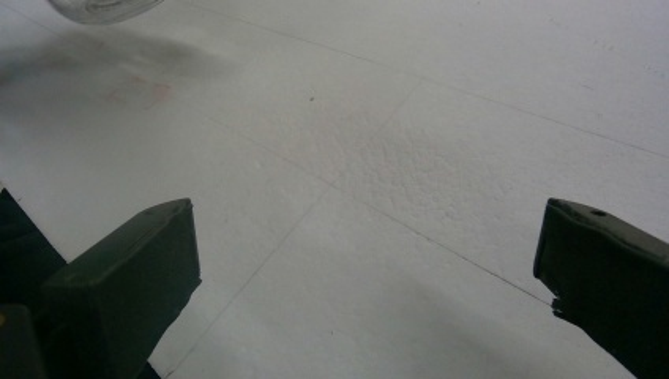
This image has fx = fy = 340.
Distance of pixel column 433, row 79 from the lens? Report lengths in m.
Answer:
0.207
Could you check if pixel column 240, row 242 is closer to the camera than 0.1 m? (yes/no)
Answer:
No.
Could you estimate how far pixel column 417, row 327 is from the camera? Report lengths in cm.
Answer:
13.2
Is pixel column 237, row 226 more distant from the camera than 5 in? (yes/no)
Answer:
Yes.
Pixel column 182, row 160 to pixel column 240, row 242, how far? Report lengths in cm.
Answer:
7.2
